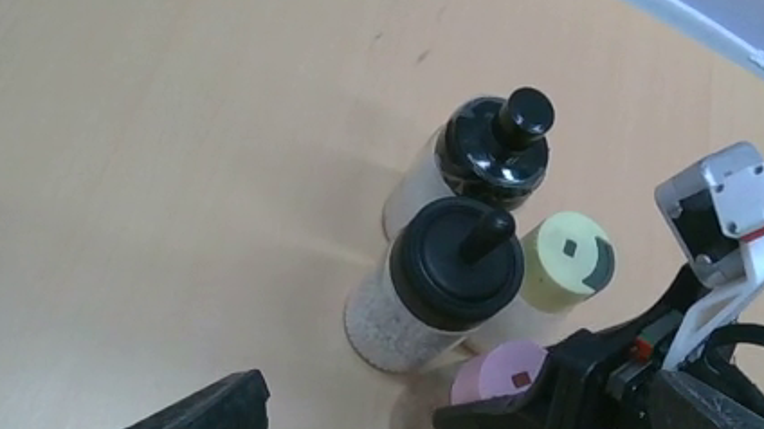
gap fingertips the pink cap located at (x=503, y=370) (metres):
0.176
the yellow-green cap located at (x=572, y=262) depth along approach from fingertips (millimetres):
163
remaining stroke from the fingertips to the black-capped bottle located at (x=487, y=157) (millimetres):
195
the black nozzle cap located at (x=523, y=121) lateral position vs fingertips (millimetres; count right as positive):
+24
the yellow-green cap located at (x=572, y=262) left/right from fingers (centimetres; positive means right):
+5.0
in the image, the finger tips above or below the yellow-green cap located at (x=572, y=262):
below
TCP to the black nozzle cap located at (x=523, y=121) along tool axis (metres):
0.192
